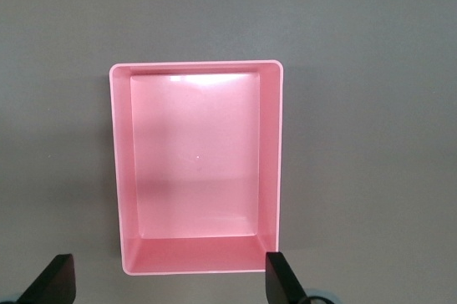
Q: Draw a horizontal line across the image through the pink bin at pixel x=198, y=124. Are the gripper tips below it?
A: Yes.
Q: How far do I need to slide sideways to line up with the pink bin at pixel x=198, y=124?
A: Right 0.026 meters.
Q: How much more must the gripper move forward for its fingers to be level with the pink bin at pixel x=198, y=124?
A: 0.401 meters.
